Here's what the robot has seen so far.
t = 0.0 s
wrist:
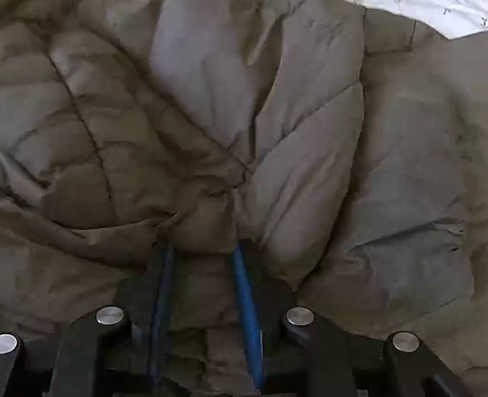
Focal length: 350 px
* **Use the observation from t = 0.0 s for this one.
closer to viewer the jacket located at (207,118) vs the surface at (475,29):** the jacket located at (207,118)
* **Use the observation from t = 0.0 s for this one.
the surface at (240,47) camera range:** 5.3 in
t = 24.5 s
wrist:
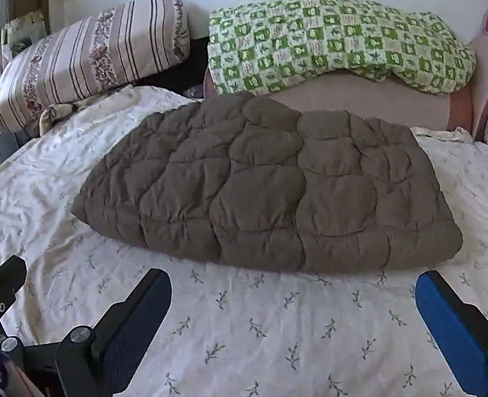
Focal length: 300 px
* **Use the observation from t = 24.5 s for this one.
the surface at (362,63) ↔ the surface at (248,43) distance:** 12.0 in
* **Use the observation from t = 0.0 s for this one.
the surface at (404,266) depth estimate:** 4.4 in
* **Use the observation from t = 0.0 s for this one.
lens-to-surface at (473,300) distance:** 4.2 in
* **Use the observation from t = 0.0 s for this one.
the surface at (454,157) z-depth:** 4.6 in
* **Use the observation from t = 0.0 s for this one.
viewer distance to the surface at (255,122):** 5.4 in
